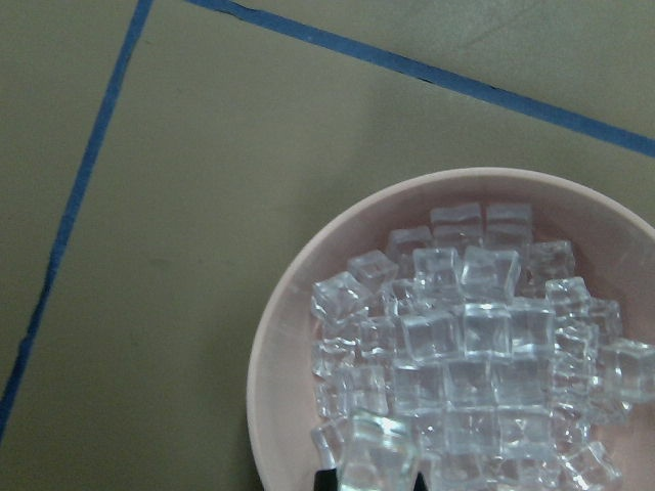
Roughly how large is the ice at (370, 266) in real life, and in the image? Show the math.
Physical size ≈ 2.1 cm
Endpoints: (357, 256), (387, 280)
Size in pixels = √((387 - 357)² + (280 - 256)²) = 38 px
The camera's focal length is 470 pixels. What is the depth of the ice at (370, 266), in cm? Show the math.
Depth = focal length × physical size / size in pixels = 470 × 2.1 / 38 = 26.0 cm
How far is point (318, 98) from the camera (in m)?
0.30
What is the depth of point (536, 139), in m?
0.29
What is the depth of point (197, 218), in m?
0.31
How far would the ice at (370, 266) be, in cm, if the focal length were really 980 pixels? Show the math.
Depth = focal length × physical size / size in pixels = 980 × 2.1 / 38 = 54.2 cm
